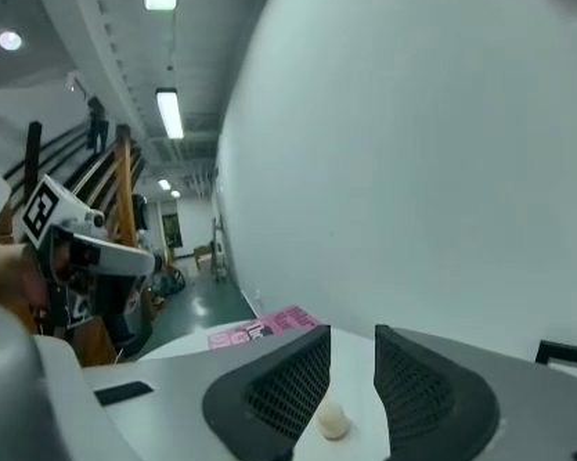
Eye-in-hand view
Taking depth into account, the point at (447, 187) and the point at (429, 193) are 0.030 meters apart.
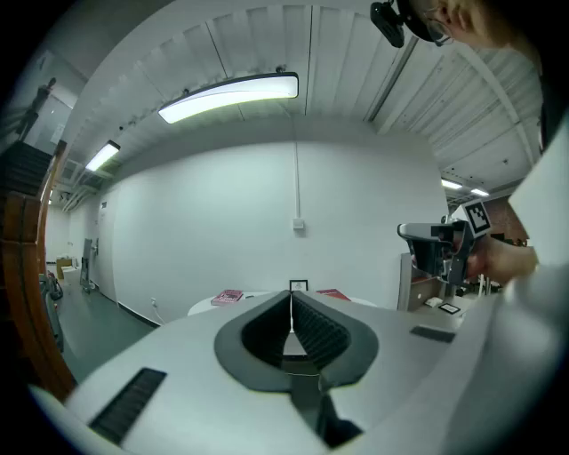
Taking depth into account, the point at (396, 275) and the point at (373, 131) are 1.608 meters apart.
